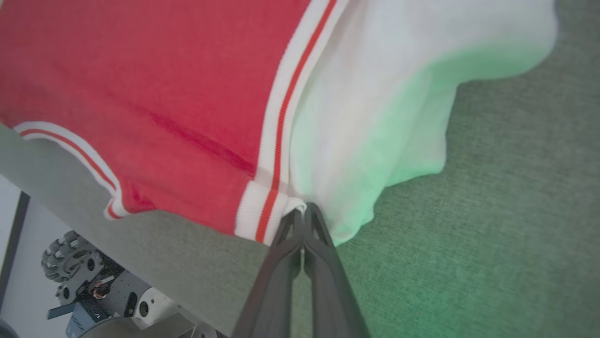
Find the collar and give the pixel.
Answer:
(279, 134)

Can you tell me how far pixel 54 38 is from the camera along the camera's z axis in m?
0.166

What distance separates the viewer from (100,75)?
150 millimetres

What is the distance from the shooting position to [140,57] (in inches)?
5.64

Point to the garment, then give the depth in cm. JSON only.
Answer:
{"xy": [141, 70], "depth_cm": 14.2}

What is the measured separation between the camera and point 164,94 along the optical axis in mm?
136

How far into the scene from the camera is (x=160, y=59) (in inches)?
5.45

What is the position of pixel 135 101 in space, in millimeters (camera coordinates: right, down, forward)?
(-101, -41, 140)

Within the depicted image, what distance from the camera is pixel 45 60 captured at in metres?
0.168

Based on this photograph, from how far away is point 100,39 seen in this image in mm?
154

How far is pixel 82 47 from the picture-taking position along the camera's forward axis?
158 millimetres
